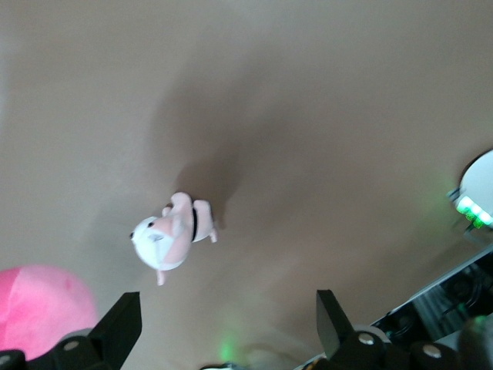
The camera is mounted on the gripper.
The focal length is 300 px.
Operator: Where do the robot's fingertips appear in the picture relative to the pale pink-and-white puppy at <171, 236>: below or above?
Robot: below
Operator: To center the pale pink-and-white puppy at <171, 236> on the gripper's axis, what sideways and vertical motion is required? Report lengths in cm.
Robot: left: 12.9 cm, down: 7.9 cm
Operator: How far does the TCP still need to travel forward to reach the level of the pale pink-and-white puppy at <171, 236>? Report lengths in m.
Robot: 0.387 m
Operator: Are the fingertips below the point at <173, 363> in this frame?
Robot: no
